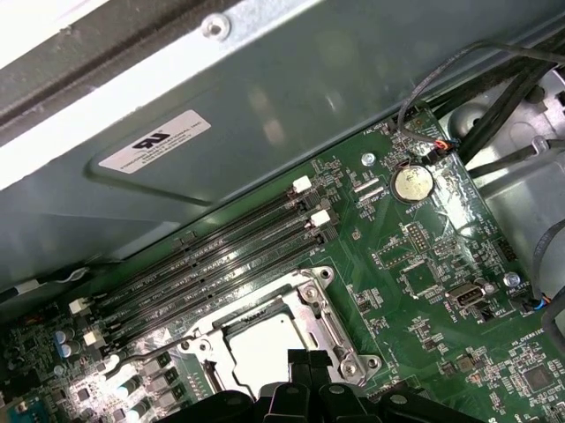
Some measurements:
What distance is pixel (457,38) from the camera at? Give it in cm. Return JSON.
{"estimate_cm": 14.0}
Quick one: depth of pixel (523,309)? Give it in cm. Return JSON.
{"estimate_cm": 18.6}
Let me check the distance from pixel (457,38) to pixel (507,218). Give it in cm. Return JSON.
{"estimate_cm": 11.3}
